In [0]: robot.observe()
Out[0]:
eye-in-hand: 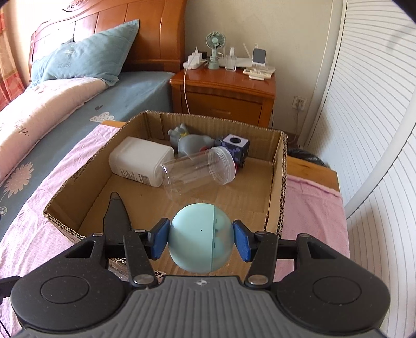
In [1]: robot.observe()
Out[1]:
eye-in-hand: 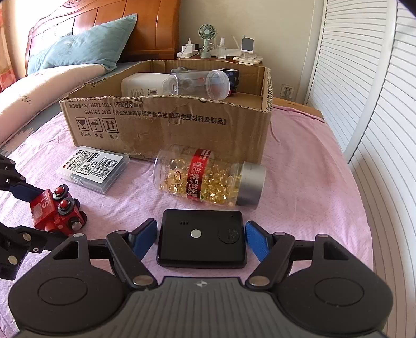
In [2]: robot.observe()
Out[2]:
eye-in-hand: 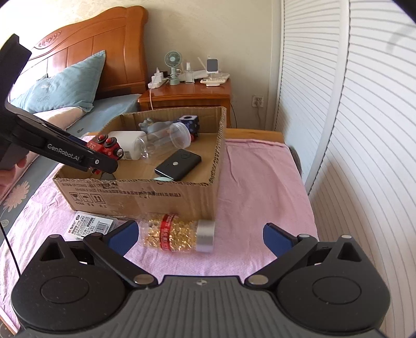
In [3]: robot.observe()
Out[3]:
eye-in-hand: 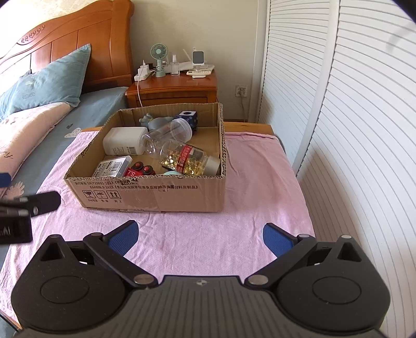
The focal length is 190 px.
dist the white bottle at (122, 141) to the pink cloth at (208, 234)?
9.6 inches

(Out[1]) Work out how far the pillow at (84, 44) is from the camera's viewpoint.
31.3 inches

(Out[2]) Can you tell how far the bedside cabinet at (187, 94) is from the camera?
35.3 inches

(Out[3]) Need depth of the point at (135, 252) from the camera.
10.0 inches

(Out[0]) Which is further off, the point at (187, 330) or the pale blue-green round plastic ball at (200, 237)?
The pale blue-green round plastic ball at (200, 237)

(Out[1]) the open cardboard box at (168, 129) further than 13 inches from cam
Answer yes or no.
No

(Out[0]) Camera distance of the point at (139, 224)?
9.4 inches

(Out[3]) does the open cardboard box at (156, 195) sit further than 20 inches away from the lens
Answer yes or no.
No

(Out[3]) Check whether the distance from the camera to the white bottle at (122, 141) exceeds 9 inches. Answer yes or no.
Yes

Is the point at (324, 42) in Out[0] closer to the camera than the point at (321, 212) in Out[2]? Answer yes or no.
No

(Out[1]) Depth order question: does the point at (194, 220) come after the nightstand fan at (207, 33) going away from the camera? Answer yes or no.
No

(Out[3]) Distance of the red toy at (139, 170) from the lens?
12.3 inches

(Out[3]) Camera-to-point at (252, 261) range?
9.5 inches

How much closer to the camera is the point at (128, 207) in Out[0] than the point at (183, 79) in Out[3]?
28.5 inches

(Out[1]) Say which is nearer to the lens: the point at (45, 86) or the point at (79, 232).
The point at (79, 232)

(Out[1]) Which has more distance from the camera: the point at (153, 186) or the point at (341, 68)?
The point at (341, 68)

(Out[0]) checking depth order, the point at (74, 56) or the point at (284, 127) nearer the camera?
The point at (74, 56)

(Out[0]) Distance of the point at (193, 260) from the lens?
4.7 inches

